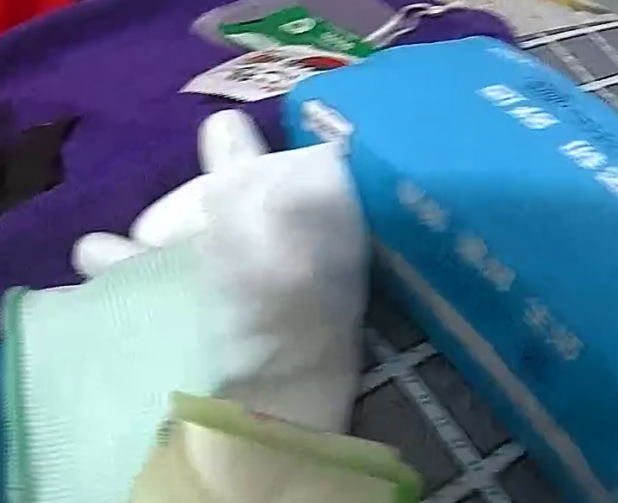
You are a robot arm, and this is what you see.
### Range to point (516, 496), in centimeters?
It's 12.1 centimeters away.

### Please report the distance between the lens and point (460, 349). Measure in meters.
Approximately 0.139 meters.

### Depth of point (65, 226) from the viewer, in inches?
Around 6.0 inches.

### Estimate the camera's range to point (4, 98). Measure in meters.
Approximately 0.270 meters.

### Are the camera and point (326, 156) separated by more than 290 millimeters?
No

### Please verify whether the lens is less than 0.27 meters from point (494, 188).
Yes

